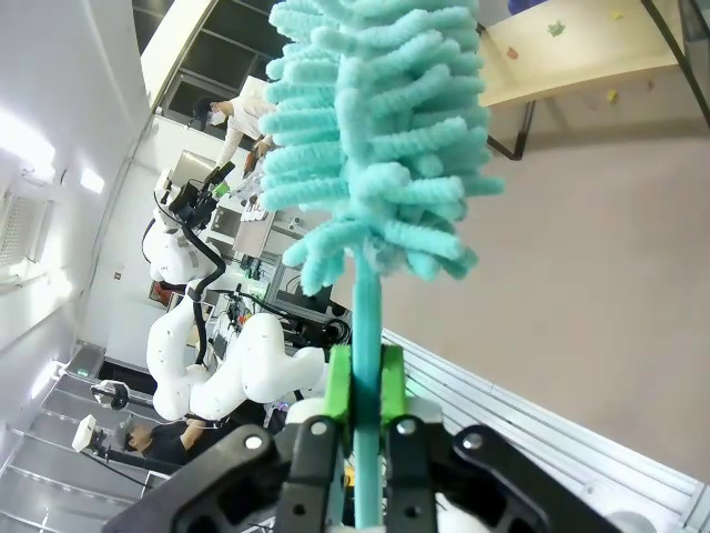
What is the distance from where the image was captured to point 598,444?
1.698 ft

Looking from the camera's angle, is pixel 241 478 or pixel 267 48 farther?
pixel 267 48

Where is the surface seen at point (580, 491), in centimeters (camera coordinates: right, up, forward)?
(36.2, -34.7, 50.8)

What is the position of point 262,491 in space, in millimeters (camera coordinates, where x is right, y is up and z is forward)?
(-25, -58, 95)

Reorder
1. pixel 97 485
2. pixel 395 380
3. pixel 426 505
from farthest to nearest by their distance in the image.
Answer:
pixel 97 485 → pixel 395 380 → pixel 426 505

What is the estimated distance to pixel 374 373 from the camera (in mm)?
131

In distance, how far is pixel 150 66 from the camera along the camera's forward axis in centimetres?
496.4

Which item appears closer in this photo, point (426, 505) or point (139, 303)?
point (426, 505)

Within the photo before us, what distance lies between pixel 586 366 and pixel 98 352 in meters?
6.485

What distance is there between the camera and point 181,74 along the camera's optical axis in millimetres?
5472

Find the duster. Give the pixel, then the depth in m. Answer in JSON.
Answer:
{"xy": [377, 133], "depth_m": 0.108}

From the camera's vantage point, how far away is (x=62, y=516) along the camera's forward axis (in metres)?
2.236

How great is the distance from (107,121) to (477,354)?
175.52 inches

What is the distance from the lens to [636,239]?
0.440m

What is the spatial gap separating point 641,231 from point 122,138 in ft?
17.916

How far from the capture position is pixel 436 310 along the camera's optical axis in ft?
2.550

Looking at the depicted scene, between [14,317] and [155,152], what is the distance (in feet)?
11.747

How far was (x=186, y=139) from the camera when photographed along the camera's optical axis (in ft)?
18.595
